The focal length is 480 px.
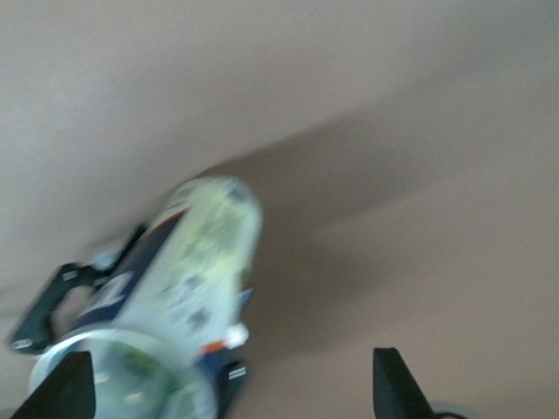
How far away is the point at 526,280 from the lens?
0.40 meters

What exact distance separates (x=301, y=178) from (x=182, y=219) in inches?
4.47

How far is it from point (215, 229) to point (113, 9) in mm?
174

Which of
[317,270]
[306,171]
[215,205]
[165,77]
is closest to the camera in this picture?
[215,205]

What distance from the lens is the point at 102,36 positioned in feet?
1.08

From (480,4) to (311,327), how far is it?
0.29m

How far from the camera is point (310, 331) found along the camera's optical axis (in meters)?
0.43

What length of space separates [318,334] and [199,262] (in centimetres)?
21.3

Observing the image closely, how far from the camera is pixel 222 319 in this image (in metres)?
0.24

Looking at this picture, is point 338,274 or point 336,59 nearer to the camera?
point 336,59

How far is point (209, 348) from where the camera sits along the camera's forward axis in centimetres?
21.1

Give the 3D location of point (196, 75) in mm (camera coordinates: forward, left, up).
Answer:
(338, 60, 98)

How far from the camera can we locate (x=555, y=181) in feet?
1.17

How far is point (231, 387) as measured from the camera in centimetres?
29.5

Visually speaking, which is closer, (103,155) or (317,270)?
(103,155)

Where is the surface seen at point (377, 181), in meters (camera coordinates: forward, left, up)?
(0.366, -0.075, 0.022)

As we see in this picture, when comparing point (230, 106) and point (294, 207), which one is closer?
point (230, 106)

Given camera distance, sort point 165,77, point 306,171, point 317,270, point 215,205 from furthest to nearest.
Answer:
point 317,270 > point 306,171 > point 165,77 > point 215,205

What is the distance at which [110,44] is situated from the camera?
33.1 centimetres

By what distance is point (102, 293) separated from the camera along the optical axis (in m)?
0.22

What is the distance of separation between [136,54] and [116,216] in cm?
13.5

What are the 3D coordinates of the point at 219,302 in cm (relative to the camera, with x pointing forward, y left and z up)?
(24.1, 3.0, -4.7)

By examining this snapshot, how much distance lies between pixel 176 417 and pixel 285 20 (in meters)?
0.25
